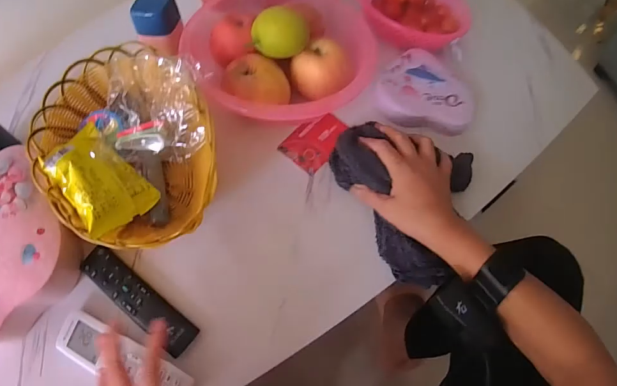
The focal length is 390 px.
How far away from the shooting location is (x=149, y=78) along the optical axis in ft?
1.19

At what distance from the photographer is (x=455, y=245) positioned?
36.5 cm

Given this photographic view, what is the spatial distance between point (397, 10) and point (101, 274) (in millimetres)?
523

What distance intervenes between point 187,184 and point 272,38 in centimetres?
18.7

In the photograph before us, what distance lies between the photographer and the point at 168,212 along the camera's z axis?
39.3 cm

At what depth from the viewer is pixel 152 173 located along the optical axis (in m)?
0.40

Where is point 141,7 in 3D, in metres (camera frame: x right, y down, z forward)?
(-0.189, -0.241, 0.422)

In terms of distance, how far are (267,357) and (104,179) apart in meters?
0.24

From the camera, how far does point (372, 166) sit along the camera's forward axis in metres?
0.41

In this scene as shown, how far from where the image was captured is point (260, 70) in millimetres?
422

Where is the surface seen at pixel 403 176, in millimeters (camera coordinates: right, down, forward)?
(98, -19, 396)

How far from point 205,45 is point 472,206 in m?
0.38

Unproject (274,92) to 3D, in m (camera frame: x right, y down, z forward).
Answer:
(-0.034, -0.112, 0.429)

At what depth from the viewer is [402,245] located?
40.5 cm

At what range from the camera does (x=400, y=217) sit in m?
0.39

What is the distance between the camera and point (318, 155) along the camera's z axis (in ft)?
1.51
